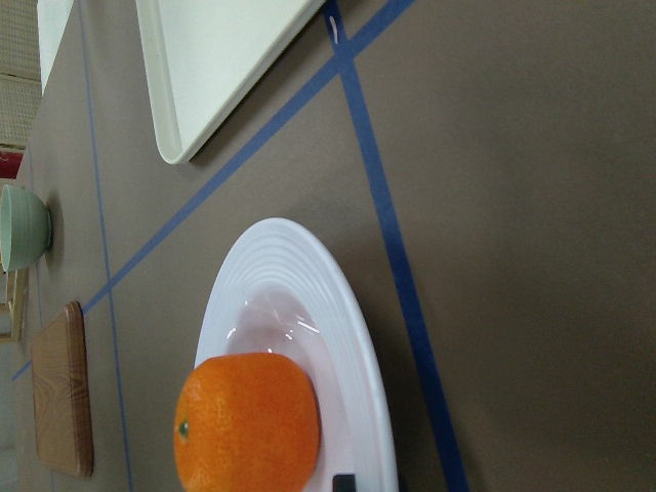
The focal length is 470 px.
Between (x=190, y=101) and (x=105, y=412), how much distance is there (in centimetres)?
38.2

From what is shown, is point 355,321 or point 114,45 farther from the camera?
point 114,45

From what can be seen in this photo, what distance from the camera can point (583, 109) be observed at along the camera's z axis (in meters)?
0.144

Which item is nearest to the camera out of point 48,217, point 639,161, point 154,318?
point 639,161

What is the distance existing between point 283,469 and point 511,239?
125mm

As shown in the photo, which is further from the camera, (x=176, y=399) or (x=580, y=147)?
(x=176, y=399)

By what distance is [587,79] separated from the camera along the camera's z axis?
0.471 ft

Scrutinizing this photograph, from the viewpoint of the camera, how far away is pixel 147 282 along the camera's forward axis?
429 millimetres

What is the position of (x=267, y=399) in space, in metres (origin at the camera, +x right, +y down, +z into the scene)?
(-0.025, 0.063, 0.193)

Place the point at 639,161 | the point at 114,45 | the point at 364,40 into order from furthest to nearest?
1. the point at 114,45
2. the point at 364,40
3. the point at 639,161

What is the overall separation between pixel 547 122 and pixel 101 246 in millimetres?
504

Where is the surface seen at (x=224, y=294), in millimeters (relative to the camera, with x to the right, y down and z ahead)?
(-56, 27, 255)

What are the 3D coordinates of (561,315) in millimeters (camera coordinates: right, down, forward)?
(74, 22, 150)

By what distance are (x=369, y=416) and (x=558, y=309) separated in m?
0.070

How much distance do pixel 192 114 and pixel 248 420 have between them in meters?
0.241

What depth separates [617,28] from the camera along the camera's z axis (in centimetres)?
13.7

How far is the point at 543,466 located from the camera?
0.509ft

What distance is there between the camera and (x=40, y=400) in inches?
29.98

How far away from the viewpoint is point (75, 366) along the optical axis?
59.6cm

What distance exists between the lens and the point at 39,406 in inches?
30.32

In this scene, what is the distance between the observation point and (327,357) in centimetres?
19.4

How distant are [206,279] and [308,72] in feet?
0.545

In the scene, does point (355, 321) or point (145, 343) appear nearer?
point (355, 321)
